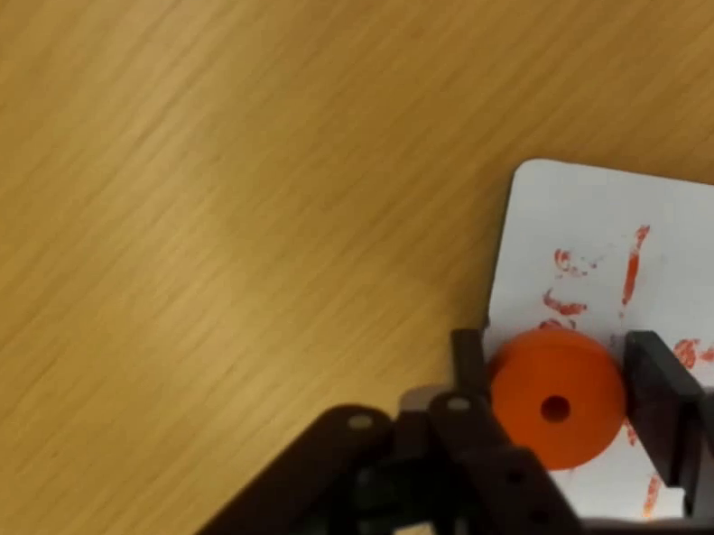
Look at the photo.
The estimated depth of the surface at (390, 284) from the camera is 7 inches.
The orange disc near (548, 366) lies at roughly 6 inches from the camera.
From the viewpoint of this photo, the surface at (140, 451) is 8 inches away.
